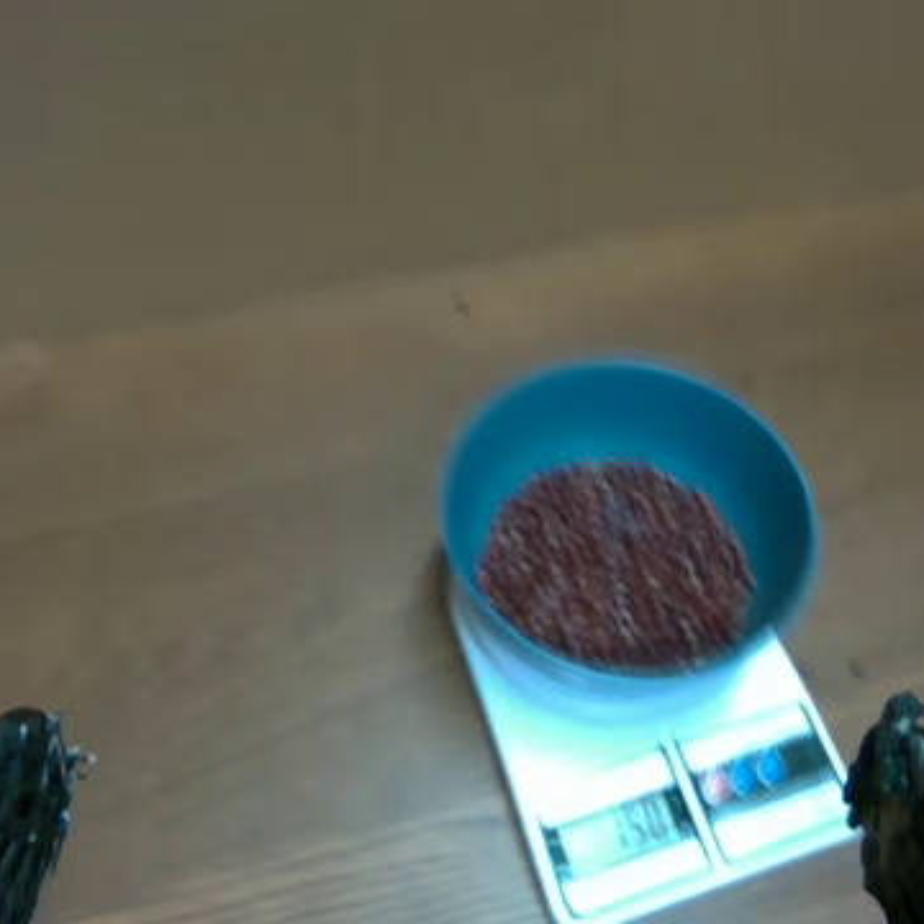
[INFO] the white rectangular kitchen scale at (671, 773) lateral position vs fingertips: Right by 9.3 centimeters.
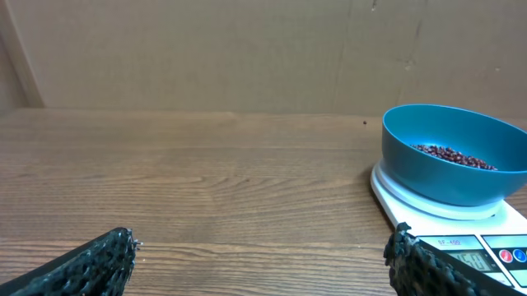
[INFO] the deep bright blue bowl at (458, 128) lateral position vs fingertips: Right by 28.0 centimeters.
